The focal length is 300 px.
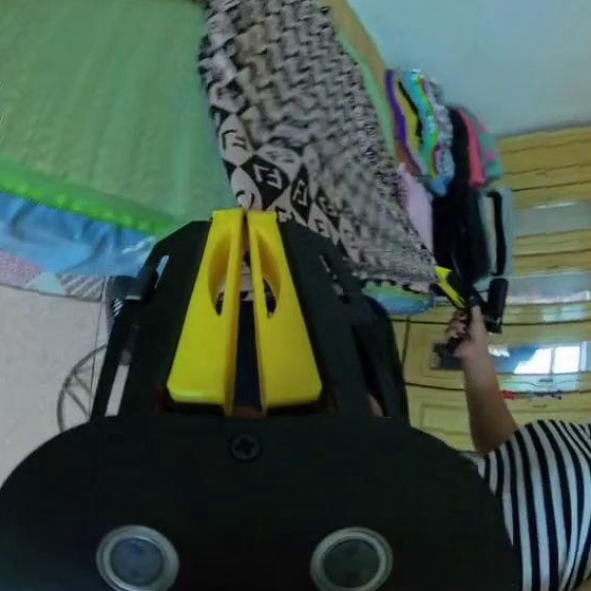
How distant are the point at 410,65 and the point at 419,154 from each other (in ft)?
1.637

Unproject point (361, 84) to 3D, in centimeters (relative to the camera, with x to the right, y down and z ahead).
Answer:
(22.8, -62.8, 75.1)

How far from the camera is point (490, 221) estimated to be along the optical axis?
1316mm

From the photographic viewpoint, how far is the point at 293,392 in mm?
71

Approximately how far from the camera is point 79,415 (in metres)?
0.670

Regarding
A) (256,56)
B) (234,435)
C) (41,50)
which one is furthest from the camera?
(256,56)

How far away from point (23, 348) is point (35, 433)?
243 mm

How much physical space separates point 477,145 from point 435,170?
42.9 centimetres

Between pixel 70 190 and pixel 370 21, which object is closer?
pixel 70 190

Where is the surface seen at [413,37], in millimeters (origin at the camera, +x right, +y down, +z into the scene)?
(587, -1087, 935)

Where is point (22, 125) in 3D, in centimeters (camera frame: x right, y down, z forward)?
(-21.2, -12.1, 13.8)

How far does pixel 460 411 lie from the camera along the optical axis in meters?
1.755

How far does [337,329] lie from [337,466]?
3.7cm

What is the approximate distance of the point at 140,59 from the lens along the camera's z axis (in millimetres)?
213

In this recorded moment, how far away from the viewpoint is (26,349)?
547 mm

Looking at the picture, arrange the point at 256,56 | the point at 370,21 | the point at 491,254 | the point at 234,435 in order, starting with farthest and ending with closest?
the point at 491,254 > the point at 370,21 > the point at 256,56 > the point at 234,435

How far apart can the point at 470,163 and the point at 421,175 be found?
349mm

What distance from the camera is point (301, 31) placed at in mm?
463

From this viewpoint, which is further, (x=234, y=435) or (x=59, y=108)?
(x=59, y=108)

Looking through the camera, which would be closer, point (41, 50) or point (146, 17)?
point (41, 50)

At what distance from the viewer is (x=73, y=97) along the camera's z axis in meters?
0.167

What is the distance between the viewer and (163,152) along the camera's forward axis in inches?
9.85

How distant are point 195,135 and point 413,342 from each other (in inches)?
77.94
